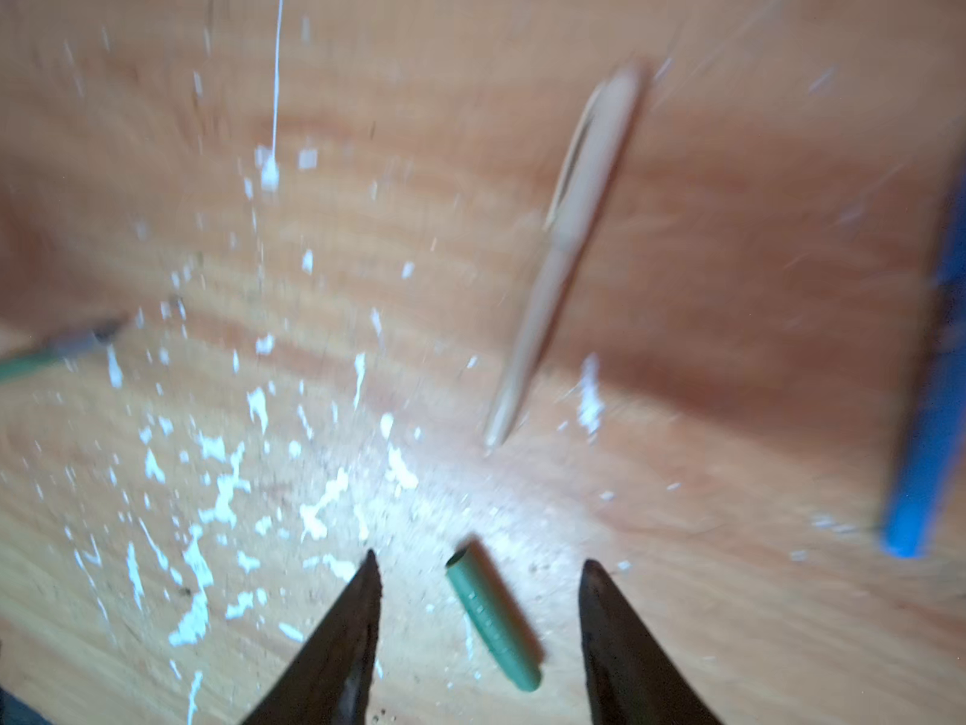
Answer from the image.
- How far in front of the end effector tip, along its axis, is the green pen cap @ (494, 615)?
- 4.3 centimetres
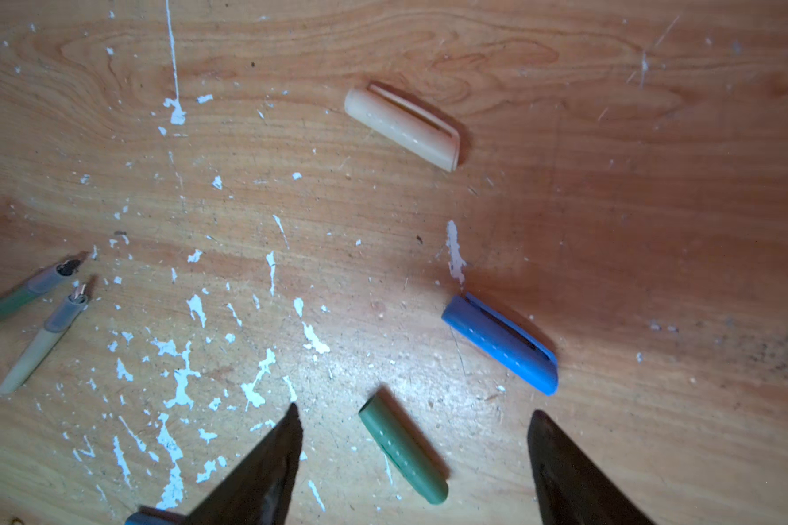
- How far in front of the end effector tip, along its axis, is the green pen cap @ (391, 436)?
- 3.4 centimetres
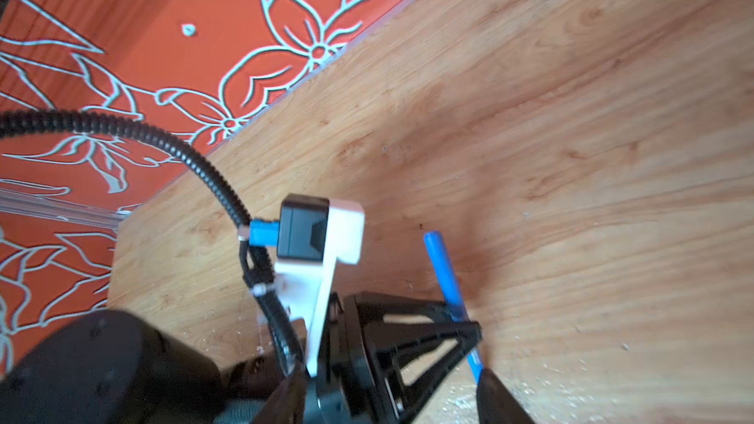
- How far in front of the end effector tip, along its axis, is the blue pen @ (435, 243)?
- 12.7 centimetres
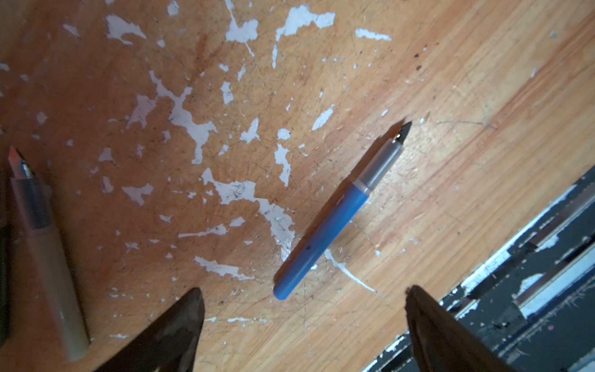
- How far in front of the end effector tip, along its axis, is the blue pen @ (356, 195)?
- 3.7 centimetres
